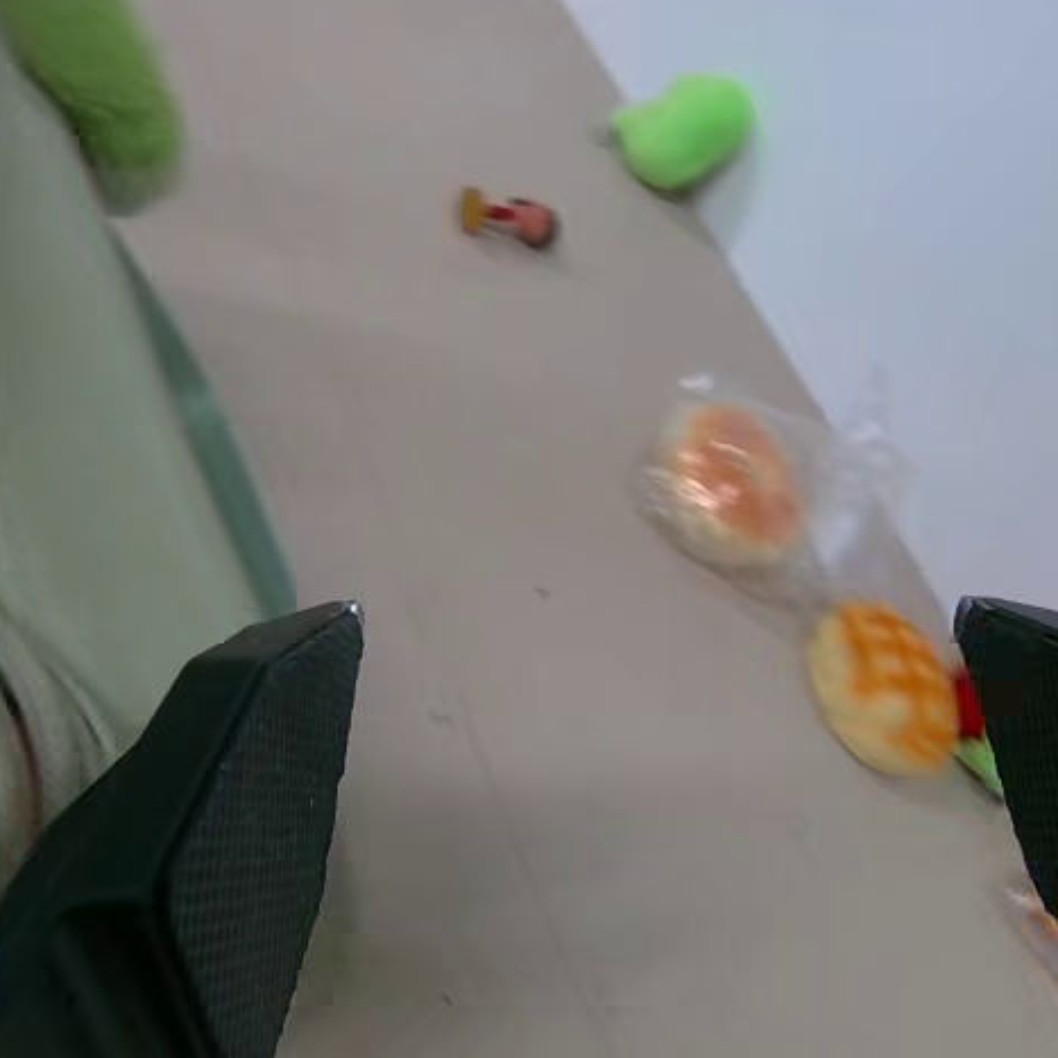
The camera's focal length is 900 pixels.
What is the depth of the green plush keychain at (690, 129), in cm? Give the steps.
True span ≈ 10.2 cm
Opposite edges: (627, 162), (749, 99)
Span in the image = √((749 − 627)² + (162 − 99)²) = 137 px
Distance = focal length × true span ÷ span in the image = 900 × 10.2 ÷ 137 = 67.0 cm
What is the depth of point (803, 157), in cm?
63.4
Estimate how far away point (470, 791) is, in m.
0.30
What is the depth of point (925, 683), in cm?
45.3
